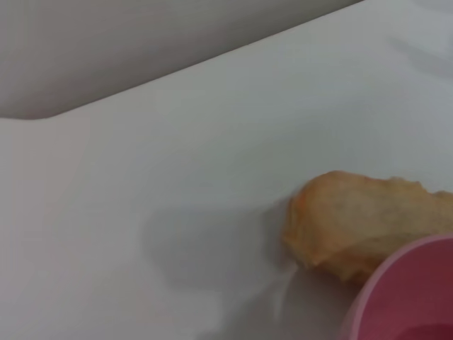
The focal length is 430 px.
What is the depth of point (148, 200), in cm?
29.5
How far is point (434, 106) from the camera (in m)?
0.336
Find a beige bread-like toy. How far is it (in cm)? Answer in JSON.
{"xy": [362, 234], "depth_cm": 24.7}
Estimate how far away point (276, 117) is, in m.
0.333
